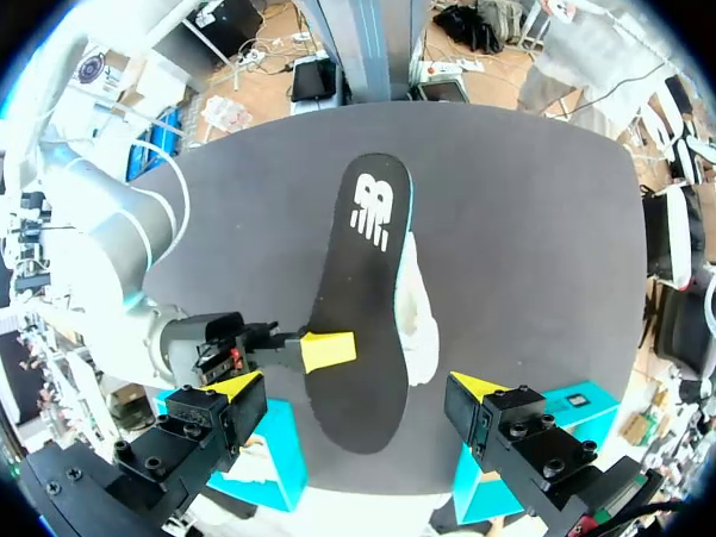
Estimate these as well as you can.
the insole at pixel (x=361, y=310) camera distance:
7.3 inches
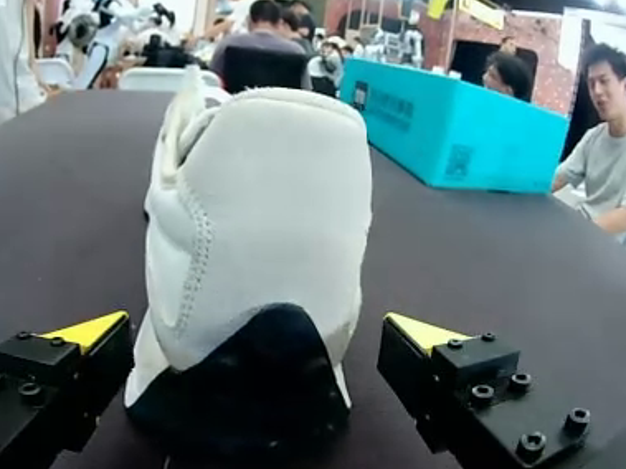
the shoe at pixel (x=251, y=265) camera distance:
3.0 inches
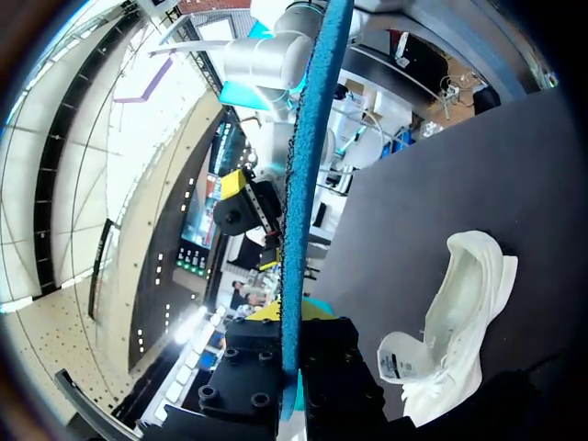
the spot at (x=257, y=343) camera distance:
2.7 inches
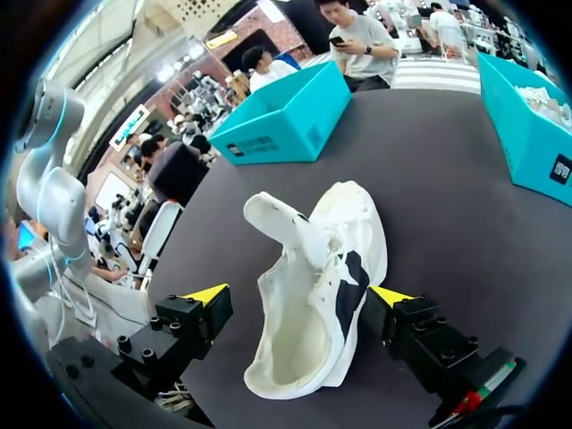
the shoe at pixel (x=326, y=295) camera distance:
5.8 inches
